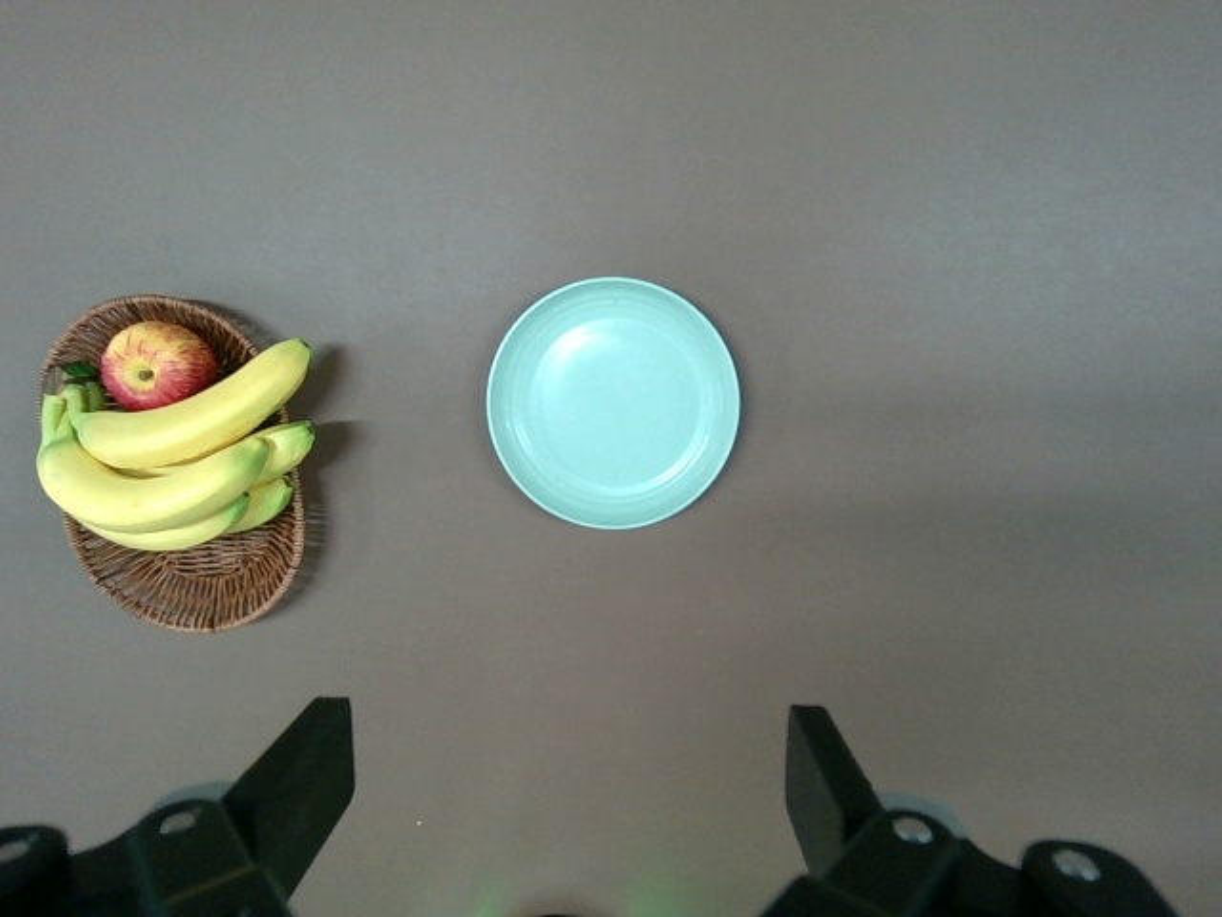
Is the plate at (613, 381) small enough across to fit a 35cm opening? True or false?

true

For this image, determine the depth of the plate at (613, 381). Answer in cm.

59.7

